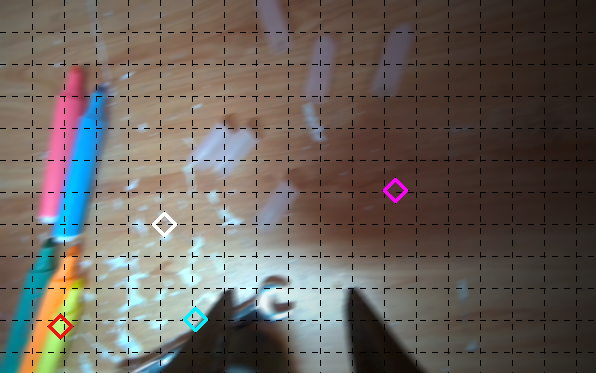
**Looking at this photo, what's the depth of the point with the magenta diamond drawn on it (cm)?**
14.0

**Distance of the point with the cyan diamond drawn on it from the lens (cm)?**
16.4

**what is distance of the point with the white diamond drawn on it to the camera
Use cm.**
16.8

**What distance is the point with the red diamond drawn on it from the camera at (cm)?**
16.9

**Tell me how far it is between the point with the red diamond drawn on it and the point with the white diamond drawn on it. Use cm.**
11.7

